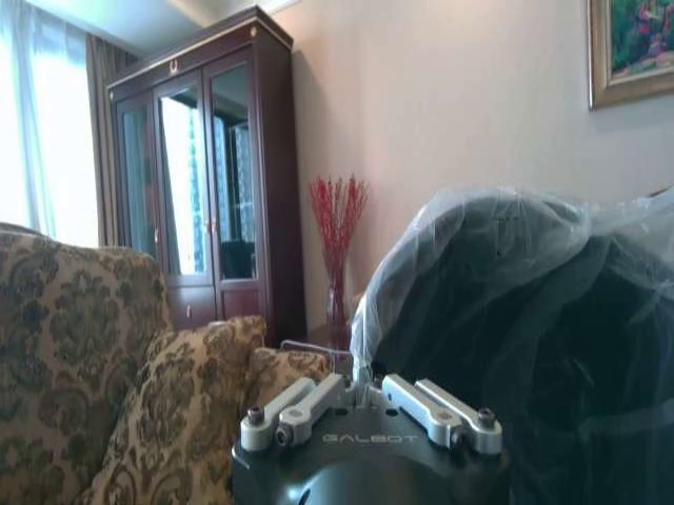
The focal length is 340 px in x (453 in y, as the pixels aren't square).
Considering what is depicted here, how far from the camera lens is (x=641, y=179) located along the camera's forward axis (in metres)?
1.753

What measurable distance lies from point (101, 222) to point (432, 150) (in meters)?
2.666

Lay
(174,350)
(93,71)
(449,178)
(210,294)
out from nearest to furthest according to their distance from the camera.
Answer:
(174,350)
(449,178)
(210,294)
(93,71)

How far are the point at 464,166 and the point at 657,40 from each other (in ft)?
3.282

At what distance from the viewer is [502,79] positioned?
2015 mm

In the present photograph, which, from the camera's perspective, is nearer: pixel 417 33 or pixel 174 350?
pixel 174 350

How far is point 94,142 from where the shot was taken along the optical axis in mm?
2816

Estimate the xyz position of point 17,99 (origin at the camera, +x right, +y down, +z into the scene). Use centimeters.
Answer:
(-230.5, -83.0, 243.5)

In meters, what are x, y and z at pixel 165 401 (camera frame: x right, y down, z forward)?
(-0.477, 0.301, 0.929)

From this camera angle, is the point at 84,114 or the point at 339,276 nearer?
the point at 339,276

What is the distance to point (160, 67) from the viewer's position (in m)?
2.568

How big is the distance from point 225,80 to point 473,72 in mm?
1630

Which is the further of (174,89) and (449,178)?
(174,89)

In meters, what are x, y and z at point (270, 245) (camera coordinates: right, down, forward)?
(-0.468, -0.046, 2.275)

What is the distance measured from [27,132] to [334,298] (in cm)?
240.7

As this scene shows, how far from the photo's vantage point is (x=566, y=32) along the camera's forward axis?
6.142 feet

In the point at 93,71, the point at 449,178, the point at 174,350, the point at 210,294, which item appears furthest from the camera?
the point at 93,71

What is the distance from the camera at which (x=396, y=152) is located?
230.1 centimetres

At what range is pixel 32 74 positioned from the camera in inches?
98.95

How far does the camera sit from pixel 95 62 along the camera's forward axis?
2.856 m

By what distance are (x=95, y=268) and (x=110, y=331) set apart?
0.525 ft

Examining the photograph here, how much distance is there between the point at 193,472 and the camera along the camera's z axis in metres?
0.832

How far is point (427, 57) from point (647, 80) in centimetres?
114.9
